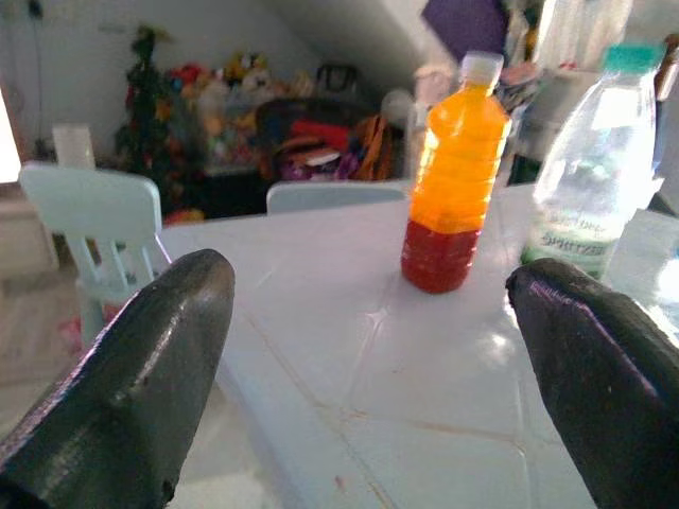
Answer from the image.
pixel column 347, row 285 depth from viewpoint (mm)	399
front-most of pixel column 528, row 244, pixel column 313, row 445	pixel column 313, row 445
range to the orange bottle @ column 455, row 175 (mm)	344
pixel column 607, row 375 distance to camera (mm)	67
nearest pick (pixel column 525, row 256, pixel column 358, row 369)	pixel column 358, row 369
